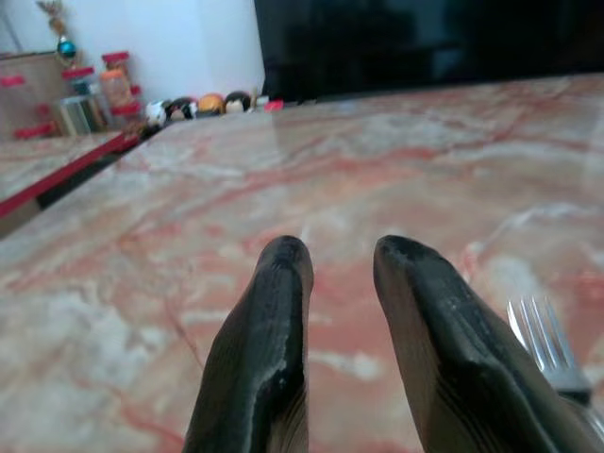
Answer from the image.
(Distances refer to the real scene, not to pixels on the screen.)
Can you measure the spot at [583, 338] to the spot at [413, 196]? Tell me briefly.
Roughly 7.6 inches in a straight line.

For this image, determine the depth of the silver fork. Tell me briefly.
Depth: 7.5 inches.

